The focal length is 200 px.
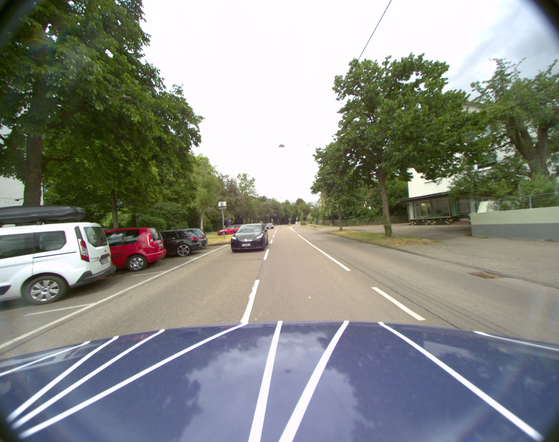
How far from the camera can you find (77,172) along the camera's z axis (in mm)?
12200

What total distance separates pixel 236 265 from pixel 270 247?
4911 millimetres

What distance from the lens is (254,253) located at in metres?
10.6

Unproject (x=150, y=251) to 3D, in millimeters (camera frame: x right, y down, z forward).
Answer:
(-4833, 1057, 7305)

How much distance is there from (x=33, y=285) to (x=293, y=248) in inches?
387

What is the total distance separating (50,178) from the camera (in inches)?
446

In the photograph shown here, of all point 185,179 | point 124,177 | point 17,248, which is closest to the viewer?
point 17,248

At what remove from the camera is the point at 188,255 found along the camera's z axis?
10024 mm

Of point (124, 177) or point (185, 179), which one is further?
point (185, 179)

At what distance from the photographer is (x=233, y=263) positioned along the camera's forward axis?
818 cm

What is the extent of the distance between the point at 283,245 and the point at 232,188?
2265 centimetres

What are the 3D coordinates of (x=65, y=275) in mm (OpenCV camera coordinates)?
(-4889, 1183, 4456)

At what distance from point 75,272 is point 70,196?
39.5m

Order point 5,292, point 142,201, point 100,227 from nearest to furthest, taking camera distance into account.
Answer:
point 5,292 → point 142,201 → point 100,227

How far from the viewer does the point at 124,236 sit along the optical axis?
7.15 meters

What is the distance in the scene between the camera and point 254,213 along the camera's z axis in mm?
62121

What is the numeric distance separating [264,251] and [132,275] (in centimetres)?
575

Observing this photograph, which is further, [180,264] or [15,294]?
[180,264]

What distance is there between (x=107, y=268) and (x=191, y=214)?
2882 cm

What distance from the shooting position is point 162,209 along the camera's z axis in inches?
1051

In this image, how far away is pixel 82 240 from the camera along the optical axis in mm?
4704

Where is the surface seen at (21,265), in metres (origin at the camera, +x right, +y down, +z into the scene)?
(-5.50, 0.91, 4.16)

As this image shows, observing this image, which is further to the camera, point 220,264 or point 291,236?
point 291,236
